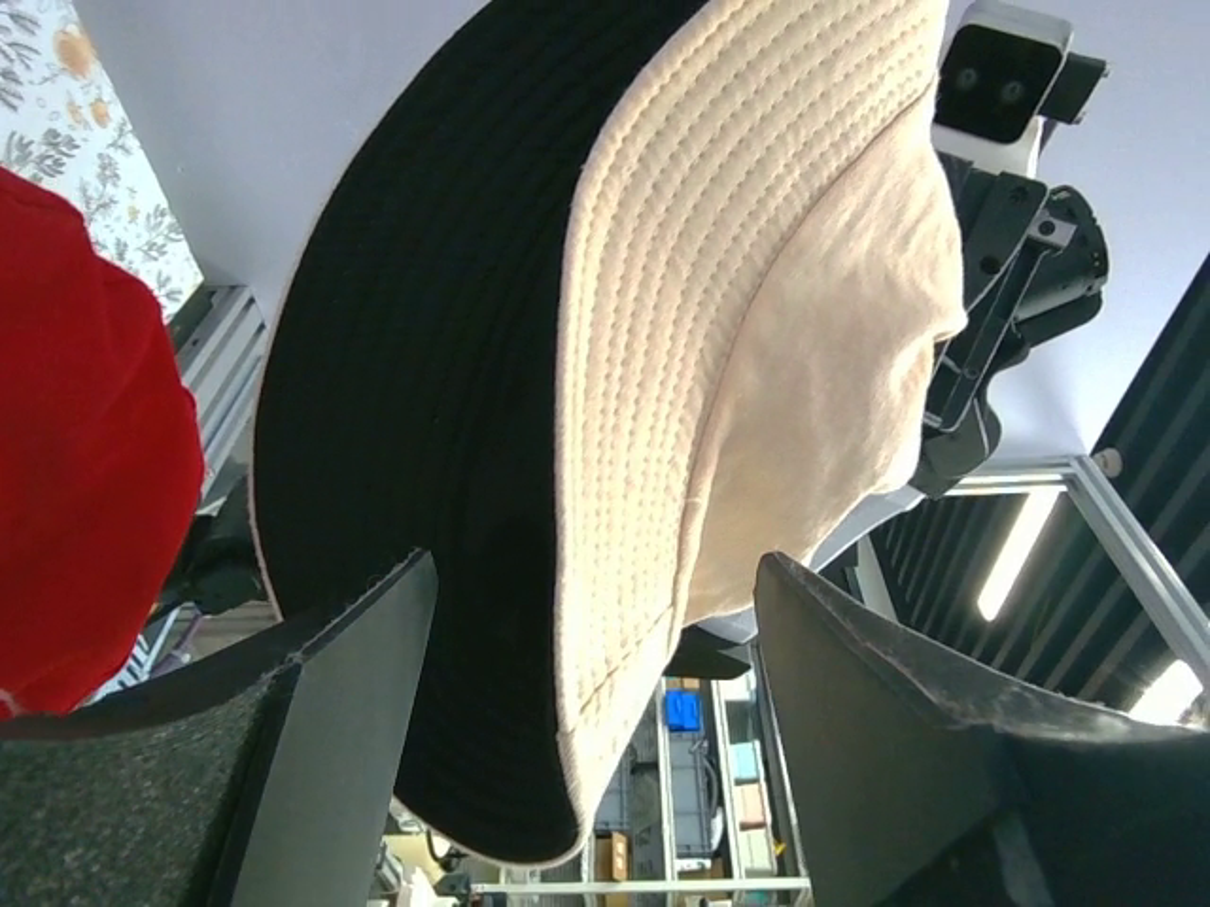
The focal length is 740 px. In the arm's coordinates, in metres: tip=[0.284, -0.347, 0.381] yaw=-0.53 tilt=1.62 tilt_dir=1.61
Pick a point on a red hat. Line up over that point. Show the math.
Red hat: pixel (103, 467)
Going straight down, the gripper lands: left of the picture
Offset right in the picture ≈ -0.014 m (as if seen from straight overhead; perspective puts the point's pixel right of the landing spot)
Offset up in the picture ≈ 0.048 m
Picture right, in the arm's axes = (cos(yaw), sin(yaw)) = (cos(-0.53), sin(-0.53)) = (0.863, -0.506)
Picture up, in the arm's axes = (-sin(yaw), cos(yaw)) = (0.506, 0.863)
Move = offset right * picture right + offset up * picture up = -0.014 * (0.863, -0.506) + 0.048 * (0.506, 0.863) = (0.012, 0.049) m
New position = tip + move = (0.284, -0.347) + (0.012, 0.049) = (0.296, -0.298) m
Length of the move = sqrt(0.012^2 + 0.049^2) = 0.050 m
Already lined up (within 0.02 m)? 0.050 >= 0.02, so no
